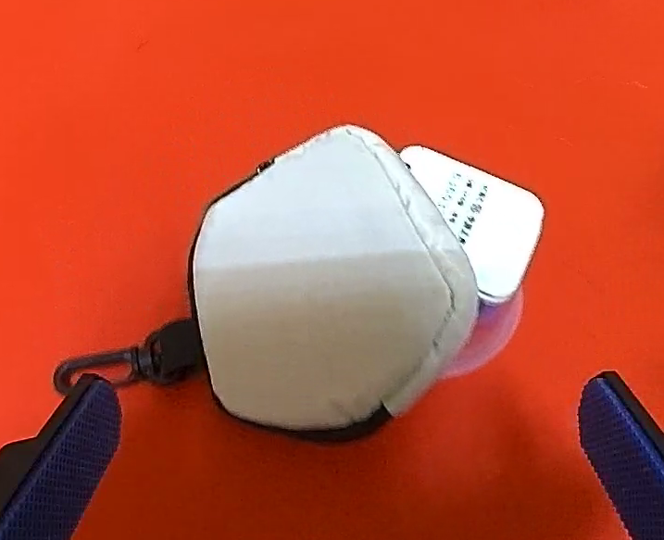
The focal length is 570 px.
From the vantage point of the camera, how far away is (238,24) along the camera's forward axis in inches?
10.12

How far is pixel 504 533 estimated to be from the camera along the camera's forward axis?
14.5cm

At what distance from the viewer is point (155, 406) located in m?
0.163

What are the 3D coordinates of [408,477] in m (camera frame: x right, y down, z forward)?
(0.021, 0.059, 0.154)

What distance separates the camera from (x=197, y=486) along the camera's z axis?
151 mm

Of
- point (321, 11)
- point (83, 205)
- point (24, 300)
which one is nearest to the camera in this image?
point (24, 300)

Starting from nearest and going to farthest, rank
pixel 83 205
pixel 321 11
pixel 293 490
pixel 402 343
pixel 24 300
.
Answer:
pixel 402 343 < pixel 293 490 < pixel 24 300 < pixel 83 205 < pixel 321 11

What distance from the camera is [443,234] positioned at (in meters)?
0.135

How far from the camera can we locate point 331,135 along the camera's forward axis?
6.16 inches

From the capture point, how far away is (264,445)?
0.519ft

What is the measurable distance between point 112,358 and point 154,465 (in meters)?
0.035

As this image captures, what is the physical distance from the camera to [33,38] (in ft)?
0.838

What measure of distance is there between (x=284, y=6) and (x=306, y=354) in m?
0.199

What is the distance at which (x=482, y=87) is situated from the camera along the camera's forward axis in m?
0.236

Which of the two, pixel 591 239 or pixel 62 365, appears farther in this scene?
pixel 591 239

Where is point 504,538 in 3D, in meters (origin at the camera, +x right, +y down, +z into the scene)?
(0.048, 0.077, 0.144)

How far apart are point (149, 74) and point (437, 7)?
148 millimetres

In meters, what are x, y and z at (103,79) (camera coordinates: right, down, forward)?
(-0.106, -0.086, 0.236)

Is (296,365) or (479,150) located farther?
(479,150)

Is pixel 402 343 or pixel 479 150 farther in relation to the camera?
pixel 479 150

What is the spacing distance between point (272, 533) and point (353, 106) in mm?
165

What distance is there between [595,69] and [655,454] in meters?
0.225
